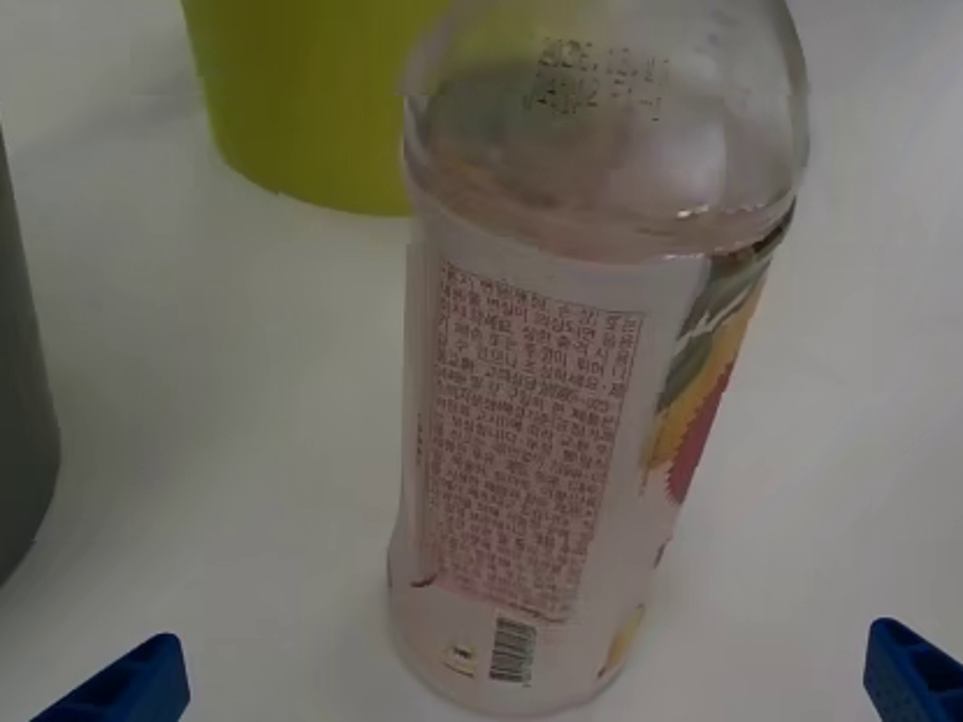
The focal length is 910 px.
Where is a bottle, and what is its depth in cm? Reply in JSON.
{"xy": [602, 168], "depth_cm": 12.8}
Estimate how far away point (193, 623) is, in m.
0.24
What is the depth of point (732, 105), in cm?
12.8
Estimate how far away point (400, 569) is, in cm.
21.5
